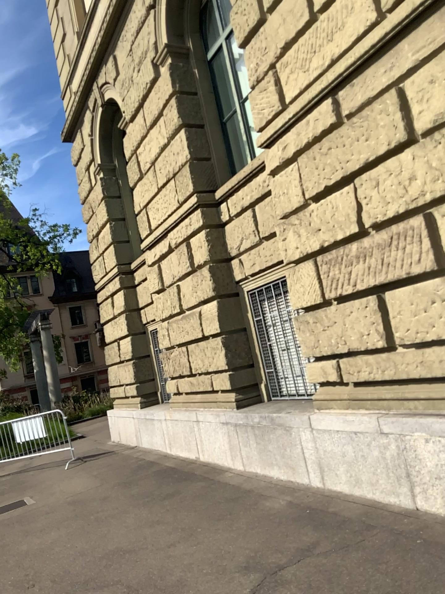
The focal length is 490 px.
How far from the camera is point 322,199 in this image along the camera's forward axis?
15.2ft

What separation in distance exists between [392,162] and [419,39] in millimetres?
873

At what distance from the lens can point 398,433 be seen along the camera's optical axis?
3893 mm

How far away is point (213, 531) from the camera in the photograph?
4301 millimetres

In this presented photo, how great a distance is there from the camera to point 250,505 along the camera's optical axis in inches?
184

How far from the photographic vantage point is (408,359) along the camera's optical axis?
154 inches

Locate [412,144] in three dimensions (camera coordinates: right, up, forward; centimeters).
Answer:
(144, 110, 369)

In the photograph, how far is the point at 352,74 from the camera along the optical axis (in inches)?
168

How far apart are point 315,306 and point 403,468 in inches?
65.5

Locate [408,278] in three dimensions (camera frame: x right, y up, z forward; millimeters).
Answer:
(1448, 94, 3809)

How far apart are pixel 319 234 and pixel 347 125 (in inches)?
39.5

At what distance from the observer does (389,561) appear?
3096 mm

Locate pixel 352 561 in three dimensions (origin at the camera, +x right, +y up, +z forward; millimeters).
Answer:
(846, -1748, 3170)

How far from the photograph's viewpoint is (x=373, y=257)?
410 cm

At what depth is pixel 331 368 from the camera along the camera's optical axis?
4.70 meters
